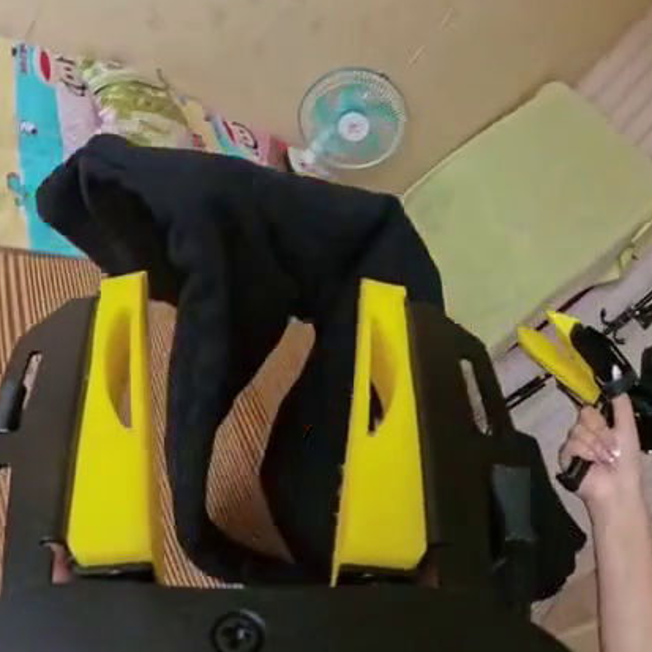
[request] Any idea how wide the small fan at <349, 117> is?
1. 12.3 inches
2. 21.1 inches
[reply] 1
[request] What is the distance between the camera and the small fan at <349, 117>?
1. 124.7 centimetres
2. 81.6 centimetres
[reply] 1
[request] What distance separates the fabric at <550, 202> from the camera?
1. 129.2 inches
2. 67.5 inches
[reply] 2
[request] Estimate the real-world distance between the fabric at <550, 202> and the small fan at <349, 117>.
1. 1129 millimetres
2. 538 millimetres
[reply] 1
